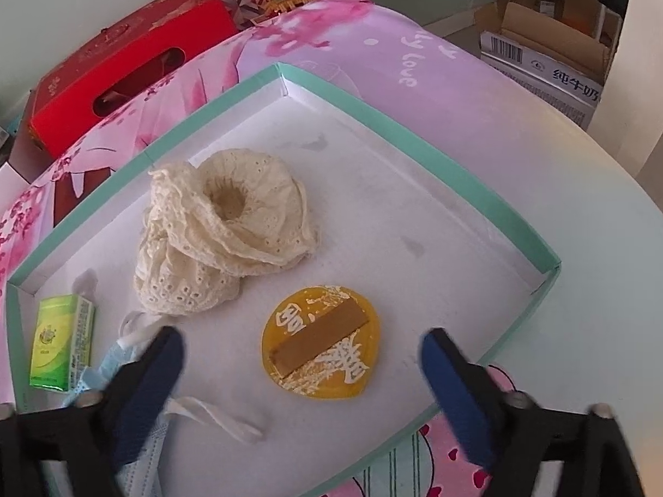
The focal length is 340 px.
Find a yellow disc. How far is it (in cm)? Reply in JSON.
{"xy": [340, 373], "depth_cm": 12.6}
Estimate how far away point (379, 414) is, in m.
0.129
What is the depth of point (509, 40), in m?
0.327
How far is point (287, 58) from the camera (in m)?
0.289
